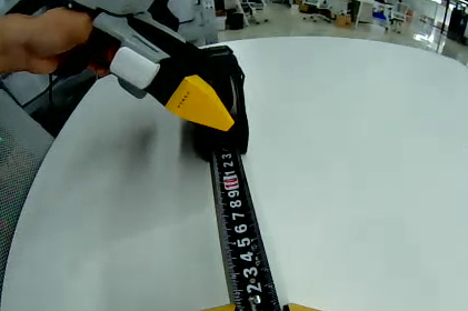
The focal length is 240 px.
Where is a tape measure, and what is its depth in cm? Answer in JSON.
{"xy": [251, 288], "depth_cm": 11.4}
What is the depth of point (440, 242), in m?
0.144
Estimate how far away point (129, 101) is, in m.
0.301
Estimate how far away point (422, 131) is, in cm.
23.0
